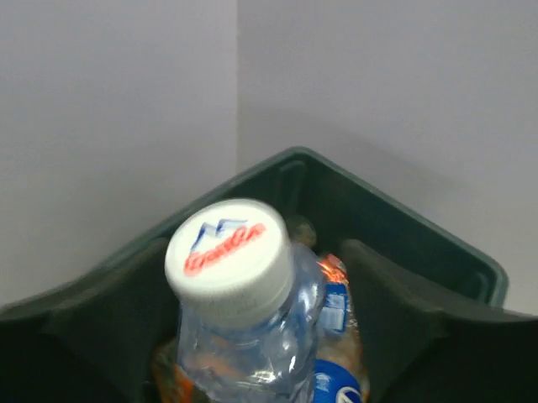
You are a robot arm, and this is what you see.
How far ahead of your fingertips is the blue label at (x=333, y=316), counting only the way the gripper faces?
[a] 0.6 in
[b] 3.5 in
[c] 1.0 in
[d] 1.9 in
d
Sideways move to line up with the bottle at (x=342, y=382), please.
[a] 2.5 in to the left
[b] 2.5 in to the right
b
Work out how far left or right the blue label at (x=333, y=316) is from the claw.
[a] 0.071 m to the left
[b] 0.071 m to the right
b
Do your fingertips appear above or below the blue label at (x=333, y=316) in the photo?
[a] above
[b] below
a
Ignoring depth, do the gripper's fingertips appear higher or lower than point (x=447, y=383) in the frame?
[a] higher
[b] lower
a
